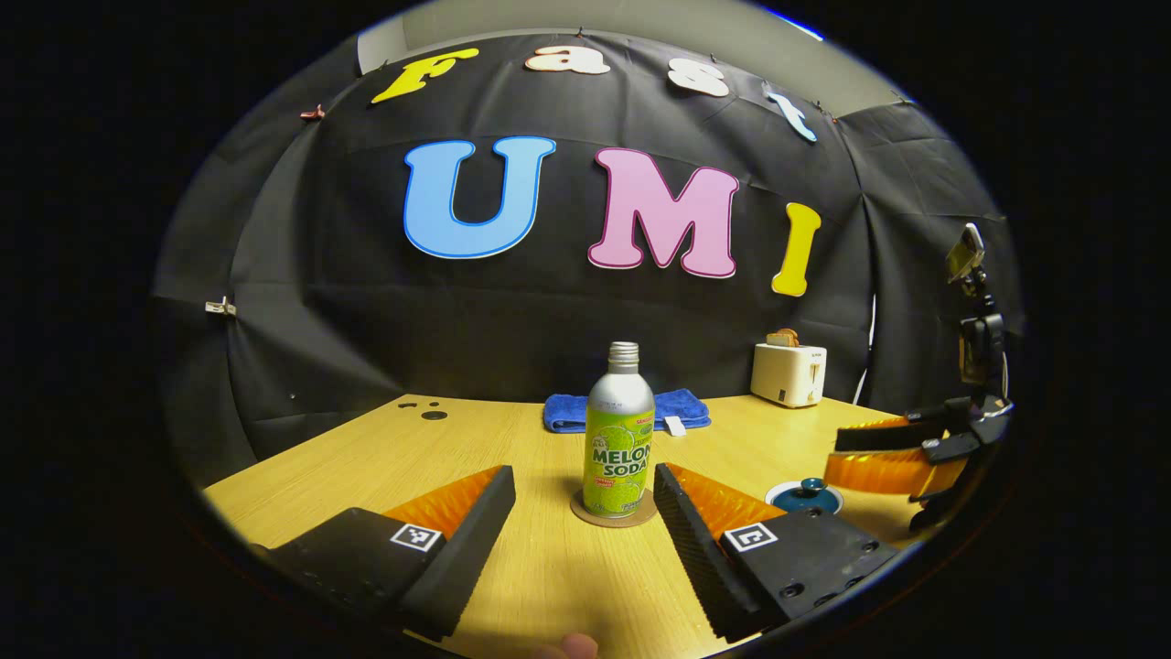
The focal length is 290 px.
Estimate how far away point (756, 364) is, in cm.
69.2
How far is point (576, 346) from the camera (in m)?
0.60
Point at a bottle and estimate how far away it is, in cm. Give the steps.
Location: (619, 435)
Edge pixels: (586, 427), (651, 431)
Size in pixels = √((651 - 586)² + (431 - 427)²) = 65 px
True size ≈ 5.7 cm
Depth = focal length · true size / size in pixels = 290 · 5.7 / 65 = 25.4 cm
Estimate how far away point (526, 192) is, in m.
0.52
